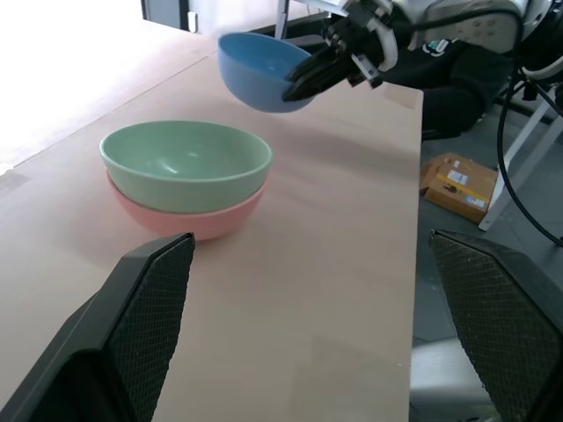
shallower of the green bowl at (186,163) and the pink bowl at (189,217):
The pink bowl
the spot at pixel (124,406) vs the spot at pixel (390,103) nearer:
The spot at pixel (124,406)
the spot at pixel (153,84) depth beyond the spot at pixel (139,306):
0.450m
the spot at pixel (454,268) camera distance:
0.089m
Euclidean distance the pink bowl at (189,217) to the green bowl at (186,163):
0.097m
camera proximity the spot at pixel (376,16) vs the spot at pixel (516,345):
The spot at pixel (516,345)
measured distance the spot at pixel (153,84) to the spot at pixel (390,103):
0.385m
